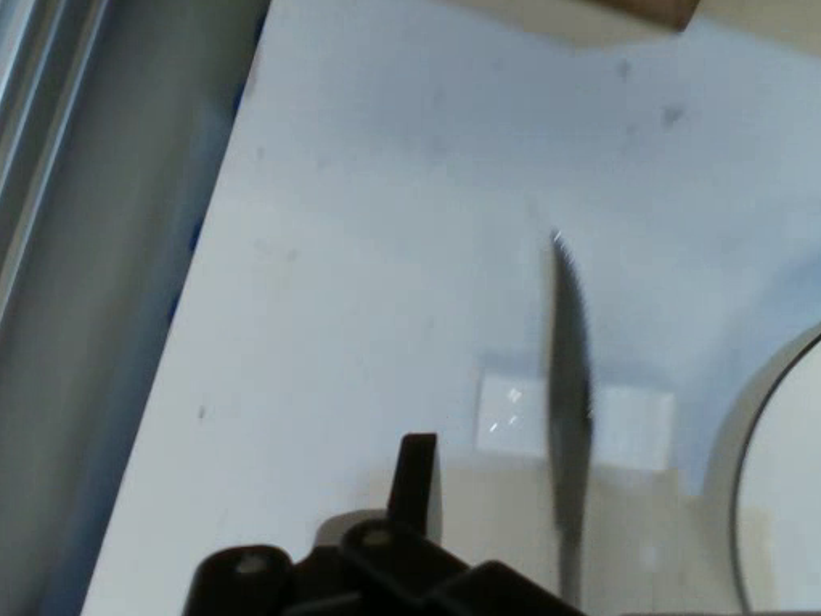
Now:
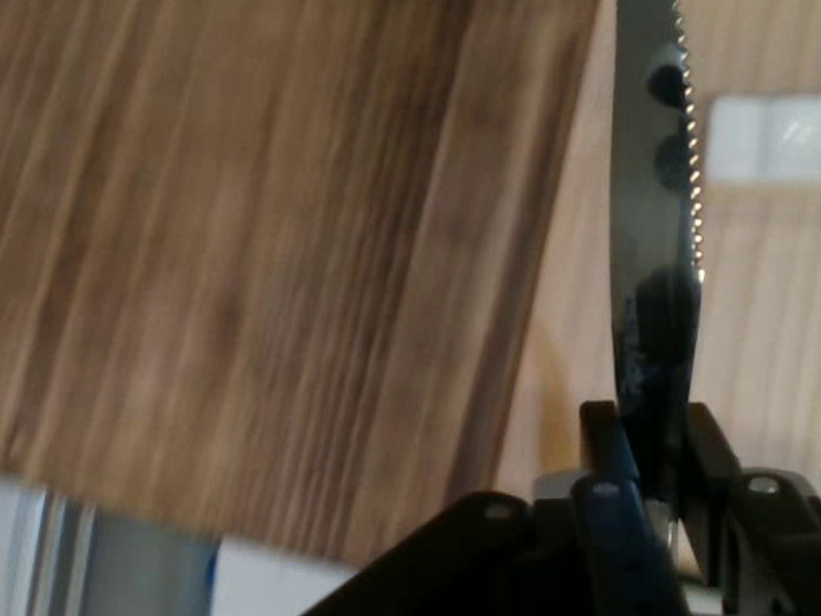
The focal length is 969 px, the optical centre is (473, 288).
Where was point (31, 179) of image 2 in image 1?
out of view
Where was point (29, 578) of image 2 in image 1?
out of view
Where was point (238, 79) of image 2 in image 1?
out of view
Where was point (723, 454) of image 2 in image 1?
on the gripper
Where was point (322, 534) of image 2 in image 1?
out of view
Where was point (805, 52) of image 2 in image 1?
out of view
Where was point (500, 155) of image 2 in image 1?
out of view
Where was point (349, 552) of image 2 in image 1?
out of view
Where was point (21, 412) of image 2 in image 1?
out of view
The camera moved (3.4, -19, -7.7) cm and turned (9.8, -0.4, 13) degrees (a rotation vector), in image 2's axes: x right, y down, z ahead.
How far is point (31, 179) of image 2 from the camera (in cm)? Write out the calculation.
Match in image 1: out of view, so can't triangulate
Depth by eye ~ 45.4 cm
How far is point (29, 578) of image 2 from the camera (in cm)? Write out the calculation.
Match in image 1: out of view, so can't triangulate
Depth by eye ~ 52.7 cm
